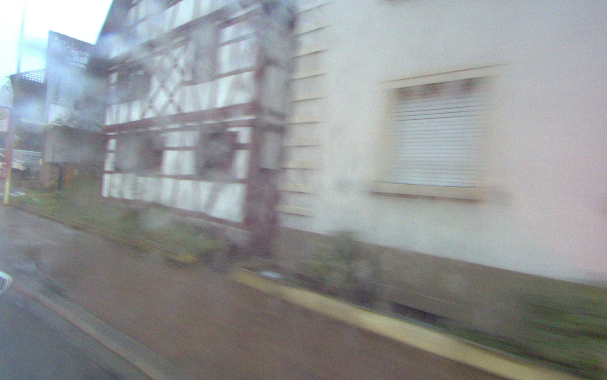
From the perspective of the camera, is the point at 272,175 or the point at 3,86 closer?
the point at 272,175

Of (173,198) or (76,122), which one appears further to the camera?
(76,122)

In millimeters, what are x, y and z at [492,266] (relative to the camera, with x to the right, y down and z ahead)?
(2105, 732, 3500)

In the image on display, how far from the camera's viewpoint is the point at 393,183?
440cm

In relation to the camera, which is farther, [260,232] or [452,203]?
[260,232]

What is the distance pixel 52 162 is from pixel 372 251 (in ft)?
65.9

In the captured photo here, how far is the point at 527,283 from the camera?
3.26 m

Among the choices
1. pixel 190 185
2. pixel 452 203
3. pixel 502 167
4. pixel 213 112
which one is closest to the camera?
pixel 502 167

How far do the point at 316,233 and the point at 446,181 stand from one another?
6.73ft

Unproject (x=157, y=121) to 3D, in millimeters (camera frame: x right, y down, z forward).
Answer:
(-4091, -2070, 8672)

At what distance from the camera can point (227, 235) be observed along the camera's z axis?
21.7 feet

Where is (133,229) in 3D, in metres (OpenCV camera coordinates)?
(-3.77, 0.66, 6.87)

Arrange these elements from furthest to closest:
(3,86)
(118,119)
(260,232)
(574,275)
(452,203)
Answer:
(3,86) > (118,119) > (260,232) > (452,203) > (574,275)

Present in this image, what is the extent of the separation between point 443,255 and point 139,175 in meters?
8.68

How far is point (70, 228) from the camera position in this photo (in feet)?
24.2

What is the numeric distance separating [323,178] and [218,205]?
293cm

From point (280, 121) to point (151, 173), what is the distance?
426cm

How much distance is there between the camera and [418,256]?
398cm

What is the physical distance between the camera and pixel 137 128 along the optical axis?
9.68m

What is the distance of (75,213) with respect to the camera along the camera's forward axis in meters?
8.14

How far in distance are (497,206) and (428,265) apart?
3.33ft

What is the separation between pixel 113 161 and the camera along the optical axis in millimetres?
10643

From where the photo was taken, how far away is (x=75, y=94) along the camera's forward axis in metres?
17.8
